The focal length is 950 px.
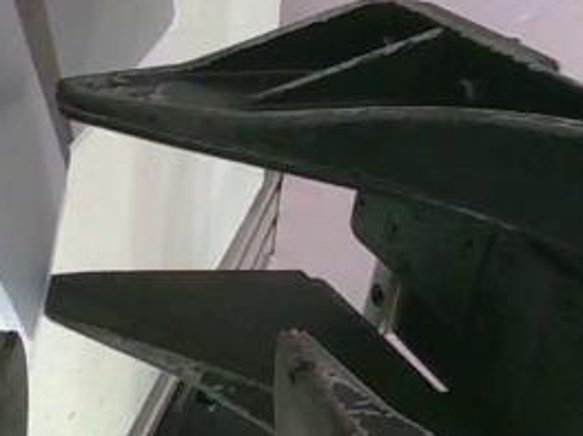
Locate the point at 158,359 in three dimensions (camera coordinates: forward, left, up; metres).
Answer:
(0.201, 0.029, -0.030)

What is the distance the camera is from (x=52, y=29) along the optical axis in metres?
0.199

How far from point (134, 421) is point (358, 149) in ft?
0.849

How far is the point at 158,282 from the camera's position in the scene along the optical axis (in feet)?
0.728

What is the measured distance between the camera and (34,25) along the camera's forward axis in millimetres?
193

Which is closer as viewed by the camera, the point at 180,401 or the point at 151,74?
the point at 151,74

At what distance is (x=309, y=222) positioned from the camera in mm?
783

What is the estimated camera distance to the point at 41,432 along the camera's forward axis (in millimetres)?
285

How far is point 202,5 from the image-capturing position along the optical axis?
0.419m

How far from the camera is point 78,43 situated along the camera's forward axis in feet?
0.693

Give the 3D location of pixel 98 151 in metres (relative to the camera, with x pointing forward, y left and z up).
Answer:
(0.301, 0.063, 0.021)

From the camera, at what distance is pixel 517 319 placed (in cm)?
19.7

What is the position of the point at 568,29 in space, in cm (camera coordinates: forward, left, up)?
(69.3, -18.8, 13.0)

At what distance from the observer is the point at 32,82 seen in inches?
7.59

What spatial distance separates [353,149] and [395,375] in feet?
0.189

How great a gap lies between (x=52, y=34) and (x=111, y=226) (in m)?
0.138

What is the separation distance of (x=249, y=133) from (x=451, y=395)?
7.4 centimetres

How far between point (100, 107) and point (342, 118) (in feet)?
0.156

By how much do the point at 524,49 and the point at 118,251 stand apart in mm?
186
